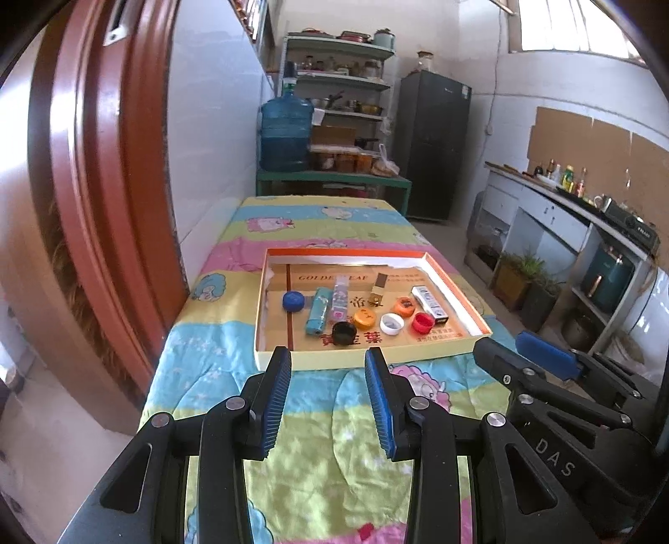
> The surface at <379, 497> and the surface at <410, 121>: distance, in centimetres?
approx. 242.9 cm
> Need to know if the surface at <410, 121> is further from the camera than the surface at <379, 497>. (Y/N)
Y
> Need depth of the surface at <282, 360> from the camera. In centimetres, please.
approx. 10.7 cm
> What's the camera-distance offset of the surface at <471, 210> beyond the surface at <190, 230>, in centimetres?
approx. 179.5 cm
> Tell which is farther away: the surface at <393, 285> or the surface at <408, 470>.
the surface at <393, 285>
